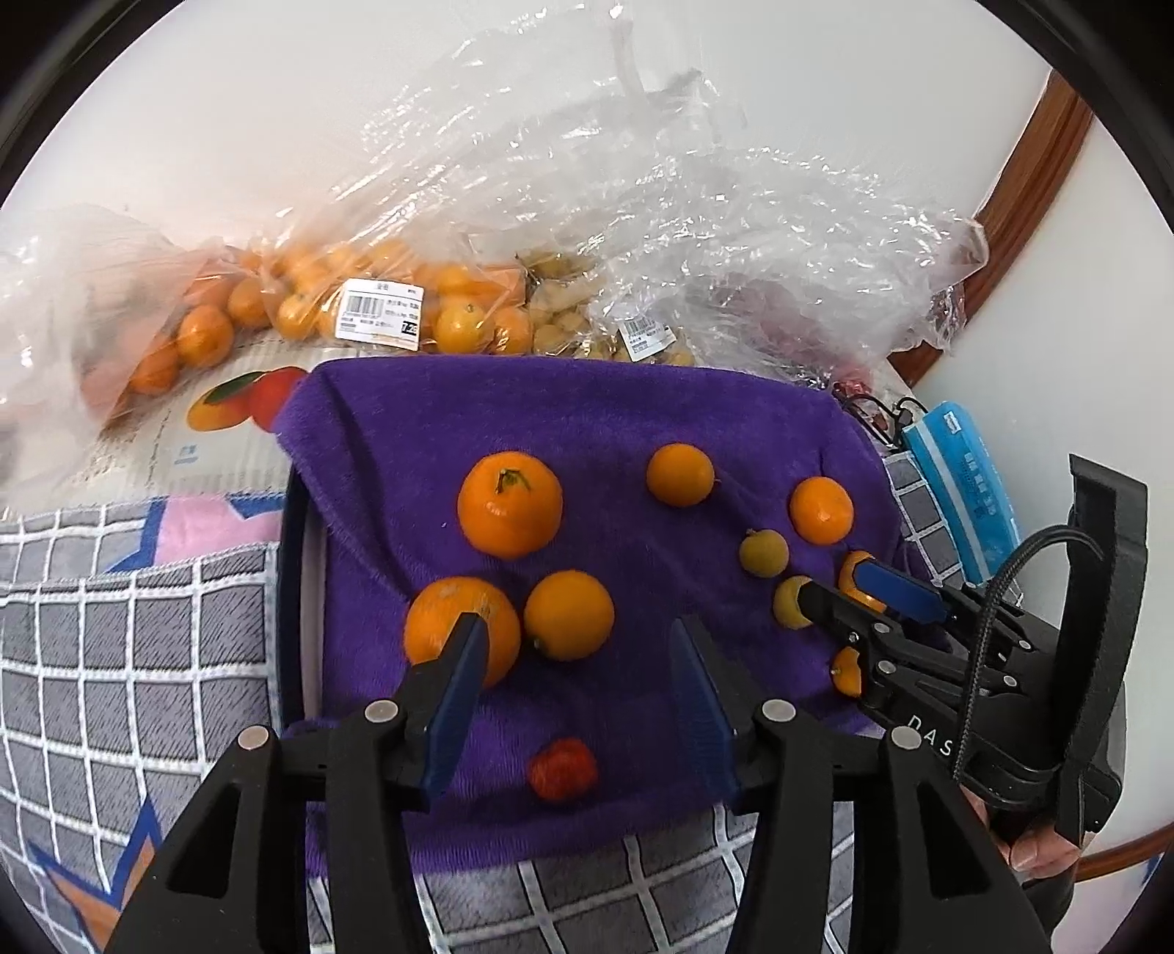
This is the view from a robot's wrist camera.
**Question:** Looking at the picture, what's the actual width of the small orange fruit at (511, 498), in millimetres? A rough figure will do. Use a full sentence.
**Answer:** The small orange fruit at (511, 498) has a width of 41 mm.

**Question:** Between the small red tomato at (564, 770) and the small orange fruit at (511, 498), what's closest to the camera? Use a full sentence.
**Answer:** Comparing how far the small red tomato at (564, 770) and the small orange fruit at (511, 498) are from the camera, the nearer is the small red tomato.

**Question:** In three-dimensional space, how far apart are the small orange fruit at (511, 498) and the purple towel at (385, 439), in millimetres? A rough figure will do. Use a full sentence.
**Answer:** distance from the small orange fruit at (511, 498) to the purple towel at (385, 439) is roughly 75 mm

